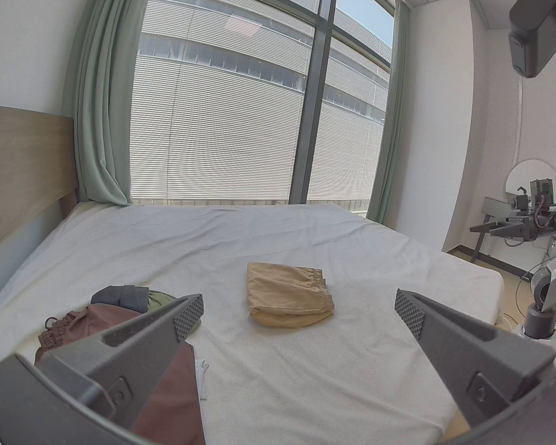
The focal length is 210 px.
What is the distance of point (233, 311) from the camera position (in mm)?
534

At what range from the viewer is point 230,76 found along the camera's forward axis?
121.2 centimetres

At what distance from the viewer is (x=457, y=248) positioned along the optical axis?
1982 millimetres

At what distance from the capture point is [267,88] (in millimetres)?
1377

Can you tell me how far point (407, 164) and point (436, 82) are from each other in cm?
95.0

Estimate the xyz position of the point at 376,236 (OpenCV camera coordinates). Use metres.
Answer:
(0.609, 0.099, 1.203)

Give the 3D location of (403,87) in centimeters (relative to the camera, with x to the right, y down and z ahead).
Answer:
(137.4, -145.7, 170.2)

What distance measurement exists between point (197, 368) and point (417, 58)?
2.891 metres

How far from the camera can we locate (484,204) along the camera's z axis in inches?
63.35

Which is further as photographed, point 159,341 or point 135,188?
point 135,188

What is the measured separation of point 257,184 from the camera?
63.51 inches

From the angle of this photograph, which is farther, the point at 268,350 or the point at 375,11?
the point at 375,11

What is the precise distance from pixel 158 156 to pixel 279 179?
949mm

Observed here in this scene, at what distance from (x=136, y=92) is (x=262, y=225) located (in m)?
1.118

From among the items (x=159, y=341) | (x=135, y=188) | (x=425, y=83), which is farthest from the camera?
(x=425, y=83)

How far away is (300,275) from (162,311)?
60.9 centimetres

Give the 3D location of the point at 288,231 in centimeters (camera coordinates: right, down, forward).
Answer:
(5.7, 4.9, 112.3)

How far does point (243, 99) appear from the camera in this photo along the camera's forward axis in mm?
1318

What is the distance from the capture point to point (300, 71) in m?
1.448

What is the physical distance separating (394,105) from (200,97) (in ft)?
6.200

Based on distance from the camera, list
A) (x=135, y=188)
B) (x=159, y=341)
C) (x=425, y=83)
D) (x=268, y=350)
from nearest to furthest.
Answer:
(x=159, y=341), (x=268, y=350), (x=135, y=188), (x=425, y=83)

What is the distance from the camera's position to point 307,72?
1480mm

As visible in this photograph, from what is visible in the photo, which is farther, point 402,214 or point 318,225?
point 402,214
